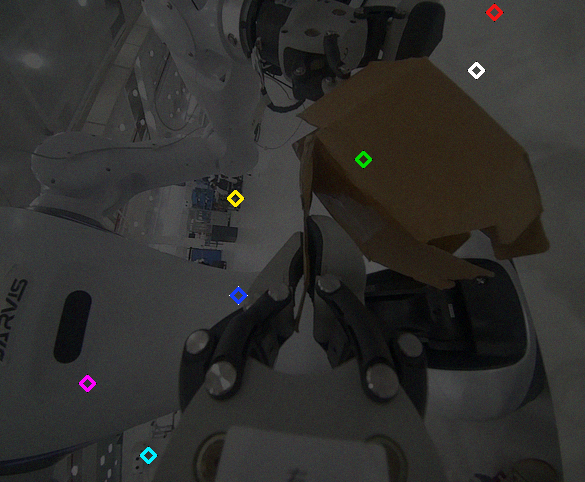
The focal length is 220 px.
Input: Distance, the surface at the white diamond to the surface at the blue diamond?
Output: 0.499 meters
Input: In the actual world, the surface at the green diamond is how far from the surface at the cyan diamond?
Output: 5.973 meters
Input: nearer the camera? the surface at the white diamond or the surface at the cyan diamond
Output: the surface at the white diamond
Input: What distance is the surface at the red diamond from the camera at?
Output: 0.292 meters
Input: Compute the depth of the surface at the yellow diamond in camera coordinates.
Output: 5.606 meters
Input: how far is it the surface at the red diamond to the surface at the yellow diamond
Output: 5.666 meters
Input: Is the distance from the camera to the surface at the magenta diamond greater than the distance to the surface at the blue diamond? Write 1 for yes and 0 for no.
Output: 0
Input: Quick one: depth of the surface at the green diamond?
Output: 0.106 meters
